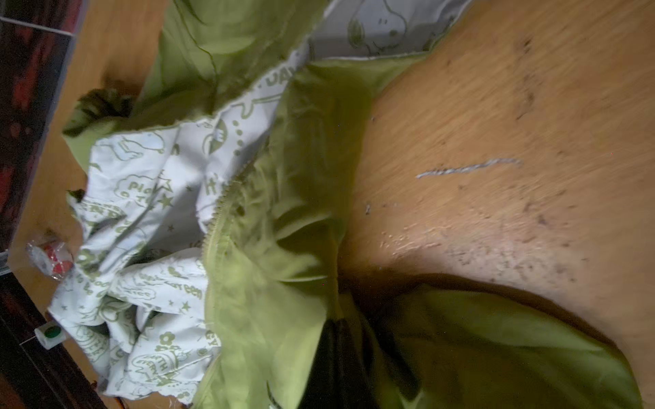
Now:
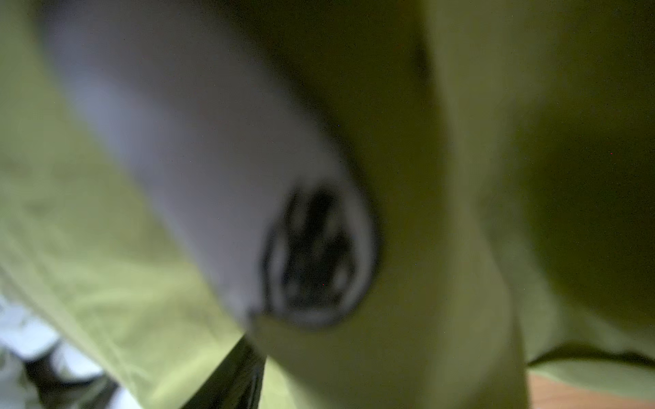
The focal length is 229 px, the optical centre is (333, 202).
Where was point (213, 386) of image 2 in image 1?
on the gripper
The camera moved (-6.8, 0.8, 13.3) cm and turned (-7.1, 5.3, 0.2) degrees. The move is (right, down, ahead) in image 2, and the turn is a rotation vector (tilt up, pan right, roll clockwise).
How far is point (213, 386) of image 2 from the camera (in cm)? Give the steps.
Same point in image 1: it moves with the camera, so can't triangulate
Estimated depth ≈ 6.5 cm
